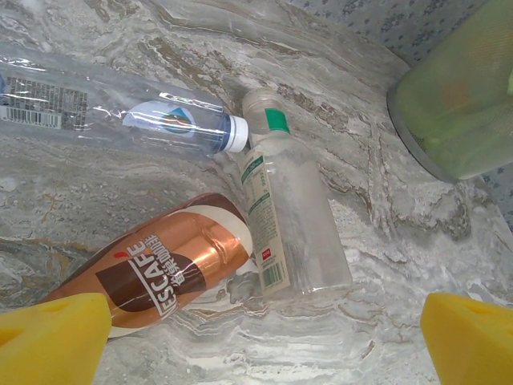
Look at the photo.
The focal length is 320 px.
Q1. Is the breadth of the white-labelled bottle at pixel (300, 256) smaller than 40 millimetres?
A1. no

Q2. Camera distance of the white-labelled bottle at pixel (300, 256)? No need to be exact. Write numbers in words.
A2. two hundred thirty-two millimetres

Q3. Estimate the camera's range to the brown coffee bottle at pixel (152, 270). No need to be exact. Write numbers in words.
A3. one hundred seventy-two millimetres

